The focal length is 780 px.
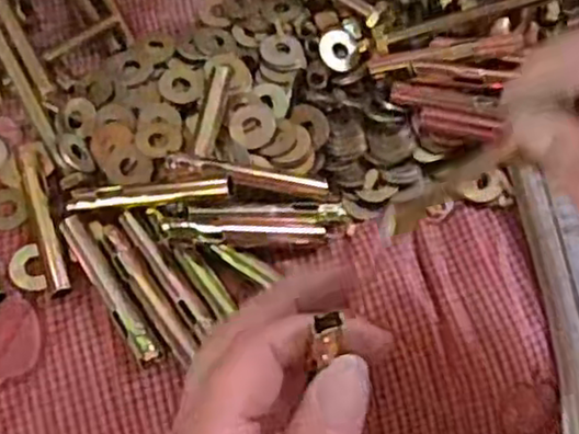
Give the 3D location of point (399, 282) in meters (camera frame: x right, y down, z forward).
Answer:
(0.045, 0.026, 0.314)

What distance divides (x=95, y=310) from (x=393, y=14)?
188 millimetres

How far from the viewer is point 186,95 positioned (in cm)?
34.4

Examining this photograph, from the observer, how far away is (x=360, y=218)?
0.327 meters

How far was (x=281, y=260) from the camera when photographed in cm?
31.4

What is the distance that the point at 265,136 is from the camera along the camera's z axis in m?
0.330

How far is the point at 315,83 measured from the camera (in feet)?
1.129

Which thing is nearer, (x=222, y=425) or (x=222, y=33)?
(x=222, y=425)

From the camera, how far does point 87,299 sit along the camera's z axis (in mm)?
306

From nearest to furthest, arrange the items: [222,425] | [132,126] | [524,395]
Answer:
[222,425] < [524,395] < [132,126]

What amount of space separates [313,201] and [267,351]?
0.109 m

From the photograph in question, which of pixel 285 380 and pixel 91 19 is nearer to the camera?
pixel 285 380

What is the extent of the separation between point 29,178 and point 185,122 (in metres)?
0.068

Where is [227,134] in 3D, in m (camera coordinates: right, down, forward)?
(-0.026, -0.035, 0.330)

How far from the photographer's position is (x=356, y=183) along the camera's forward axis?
1.086 ft

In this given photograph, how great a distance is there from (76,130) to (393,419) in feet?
0.595

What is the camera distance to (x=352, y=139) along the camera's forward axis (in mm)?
335

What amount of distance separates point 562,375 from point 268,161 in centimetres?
14.6

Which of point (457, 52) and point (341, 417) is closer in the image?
point (341, 417)

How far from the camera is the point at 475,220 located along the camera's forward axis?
12.83 inches

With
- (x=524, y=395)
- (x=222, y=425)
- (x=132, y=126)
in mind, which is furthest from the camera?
(x=132, y=126)

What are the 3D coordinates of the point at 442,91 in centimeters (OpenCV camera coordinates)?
(6.6, -5.4, 32.8)

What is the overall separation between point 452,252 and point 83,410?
156 mm
